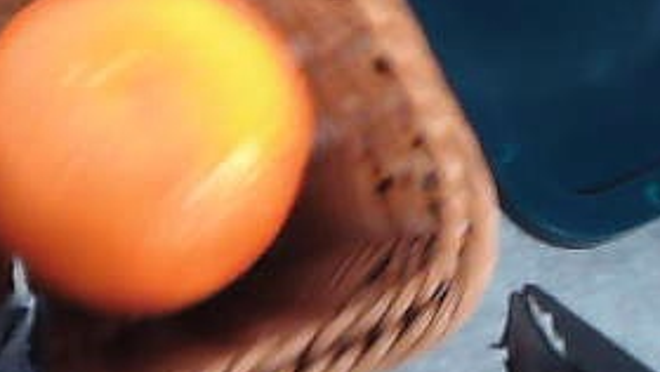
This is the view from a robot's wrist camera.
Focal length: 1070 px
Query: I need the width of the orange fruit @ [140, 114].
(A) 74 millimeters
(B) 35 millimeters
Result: A
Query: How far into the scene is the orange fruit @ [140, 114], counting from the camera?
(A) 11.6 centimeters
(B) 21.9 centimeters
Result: B
